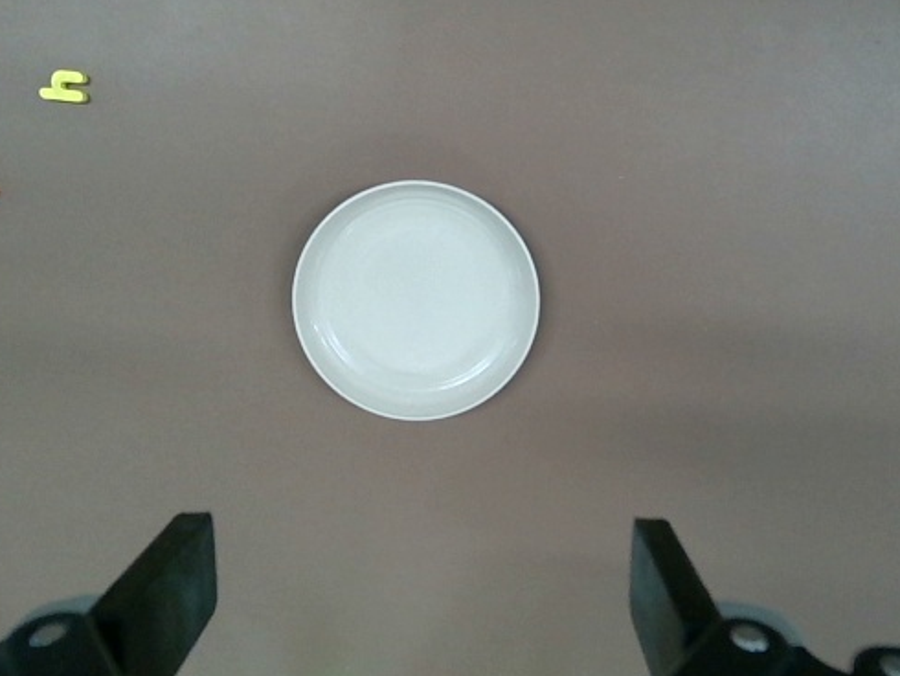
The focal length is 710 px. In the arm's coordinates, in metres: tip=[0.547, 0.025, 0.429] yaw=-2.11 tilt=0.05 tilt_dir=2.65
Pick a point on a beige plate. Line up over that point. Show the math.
Beige plate: at (417, 302)
Where the gripper would land: (456, 259)
Error right in the image ≈ -0.034 m
Error up in the image ≈ -0.035 m
Image right, in the arm's axes = (cos(yaw), sin(yaw)) = (cos(-2.11), sin(-2.11)) = (-0.513, -0.858)
Image up, in the arm's axes = (-sin(yaw), cos(yaw)) = (0.858, -0.513)
Move = error right × image right + error up × image up = -0.034 × (-0.513, -0.858) + (-0.035) × (0.858, -0.513) = (-0.013, 0.047) m
New position = tip + move = (0.547, 0.025) + (-0.013, 0.047) = (0.534, 0.072) m
Length of the move = √((-0.013)² + 0.047²) = 0.049 m
Lined up before the move (within 0.02 m)? 0.049 ≥ 0.02, so no
